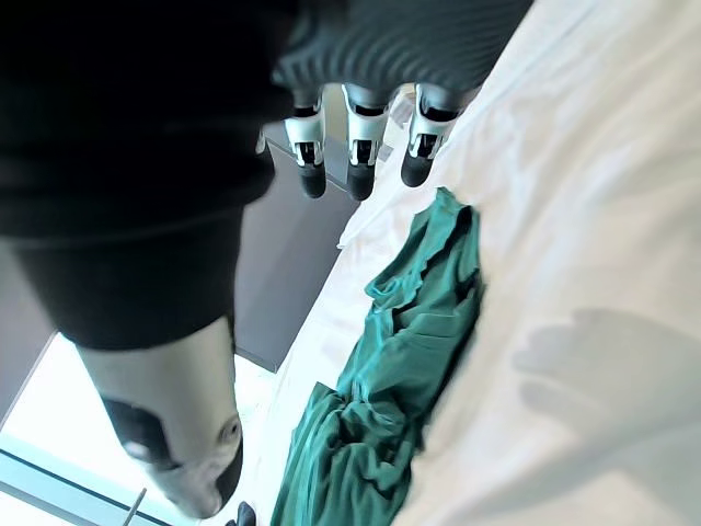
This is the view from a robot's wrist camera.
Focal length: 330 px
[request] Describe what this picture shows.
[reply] A robotic hand with black-tipped fingers hovers over a crumpled green cloth lying on a white, sheet-like surface.
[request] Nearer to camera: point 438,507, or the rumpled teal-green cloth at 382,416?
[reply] Point 438,507
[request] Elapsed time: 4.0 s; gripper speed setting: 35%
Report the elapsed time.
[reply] 4.0 s
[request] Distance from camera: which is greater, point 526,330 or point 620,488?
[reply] Point 526,330
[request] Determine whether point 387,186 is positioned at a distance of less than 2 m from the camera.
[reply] Yes
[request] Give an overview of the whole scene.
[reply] A black and silver robotic hand reaches in from the upper left, above a pale fabric-covered surface. A wrinkled green piece of fabric lies on that surface, and a hand-shaped shadow falls on the right. Dark panels and a bright area are visible beyond the edge of the surface.
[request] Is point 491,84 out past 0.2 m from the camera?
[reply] Yes
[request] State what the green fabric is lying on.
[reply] The green fabric is lying on a white, sheet-like surface.
